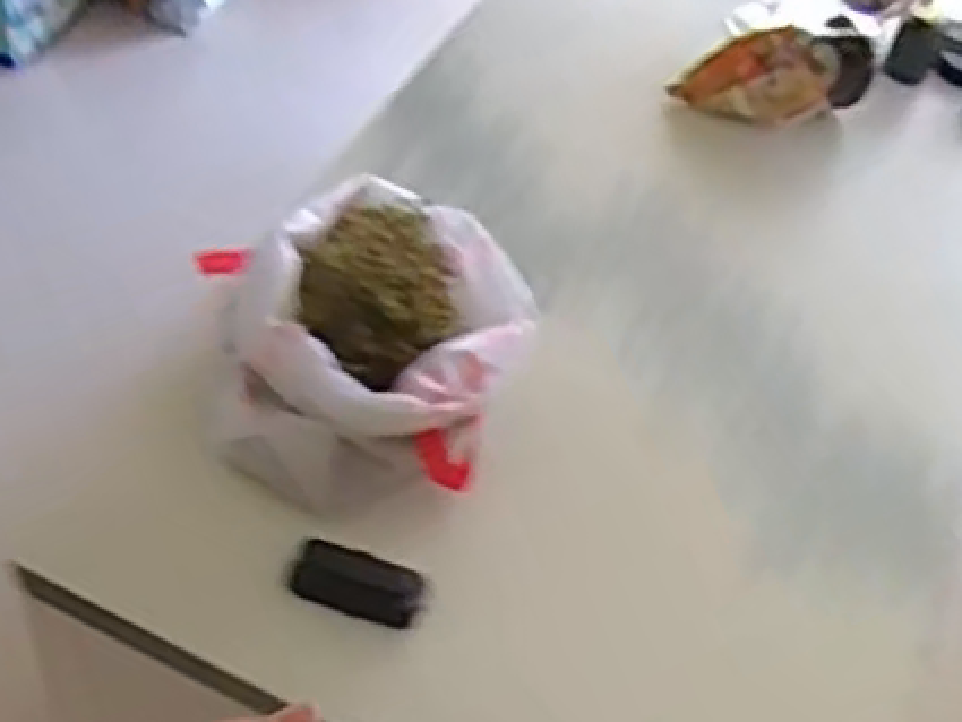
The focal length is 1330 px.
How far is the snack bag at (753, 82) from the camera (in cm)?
148.7
